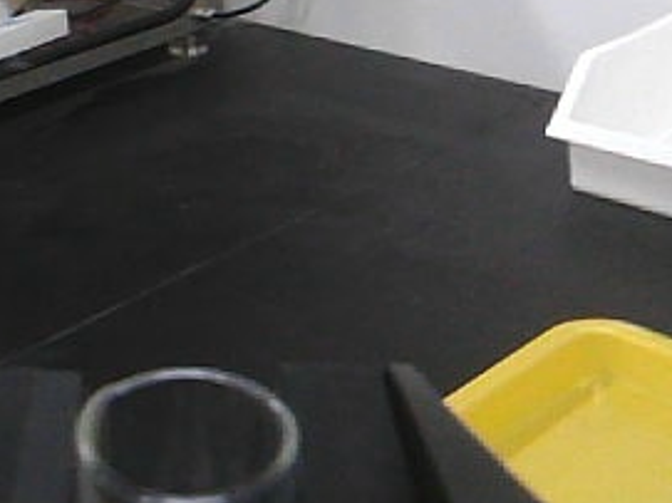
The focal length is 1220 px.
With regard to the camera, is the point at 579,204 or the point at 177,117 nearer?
the point at 579,204

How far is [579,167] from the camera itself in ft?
3.435

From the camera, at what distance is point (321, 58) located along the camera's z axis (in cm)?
139.4

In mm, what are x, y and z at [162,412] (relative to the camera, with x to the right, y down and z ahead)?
(-15, 14, 107)

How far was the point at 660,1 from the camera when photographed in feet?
3.870

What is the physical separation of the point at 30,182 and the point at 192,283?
254 mm

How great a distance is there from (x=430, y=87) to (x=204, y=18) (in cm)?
29.0

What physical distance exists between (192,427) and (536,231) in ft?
2.955

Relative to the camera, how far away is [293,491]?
0.327ft

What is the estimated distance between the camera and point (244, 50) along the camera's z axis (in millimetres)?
1428

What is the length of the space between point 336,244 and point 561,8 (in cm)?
42.8

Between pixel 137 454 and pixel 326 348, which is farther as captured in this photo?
pixel 326 348

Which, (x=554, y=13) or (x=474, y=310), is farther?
(x=554, y=13)

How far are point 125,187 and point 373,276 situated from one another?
27.0 centimetres

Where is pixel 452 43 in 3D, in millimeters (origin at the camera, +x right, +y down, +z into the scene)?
(127, -227, 1348)

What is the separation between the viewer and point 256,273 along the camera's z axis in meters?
0.926

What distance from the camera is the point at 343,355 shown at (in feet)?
2.708

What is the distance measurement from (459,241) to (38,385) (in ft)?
2.866

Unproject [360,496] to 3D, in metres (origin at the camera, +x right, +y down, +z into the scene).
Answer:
(0.002, 0.020, 0.102)

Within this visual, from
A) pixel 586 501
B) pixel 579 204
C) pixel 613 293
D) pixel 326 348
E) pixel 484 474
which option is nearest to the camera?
pixel 484 474

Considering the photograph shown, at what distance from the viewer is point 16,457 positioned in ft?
0.335

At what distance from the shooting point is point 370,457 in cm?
10.7

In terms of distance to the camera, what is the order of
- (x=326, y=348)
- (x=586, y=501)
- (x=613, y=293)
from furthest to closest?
1. (x=613, y=293)
2. (x=326, y=348)
3. (x=586, y=501)
